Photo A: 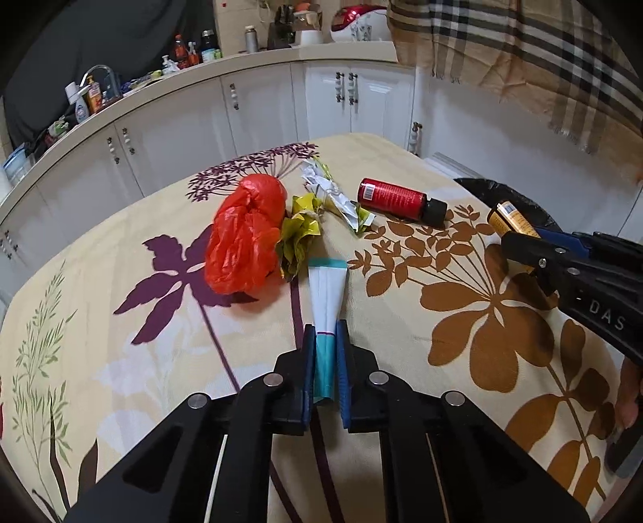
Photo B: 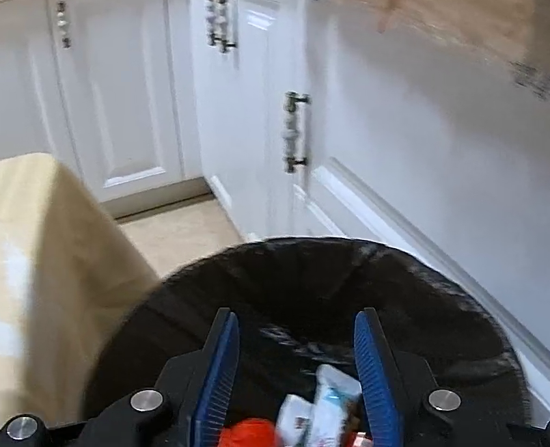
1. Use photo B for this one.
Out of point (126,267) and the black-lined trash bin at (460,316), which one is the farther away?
point (126,267)
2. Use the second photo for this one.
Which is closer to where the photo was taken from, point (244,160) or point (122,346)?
point (122,346)
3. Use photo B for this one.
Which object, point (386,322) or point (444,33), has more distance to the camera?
point (386,322)
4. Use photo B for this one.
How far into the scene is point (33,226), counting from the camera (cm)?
22.7
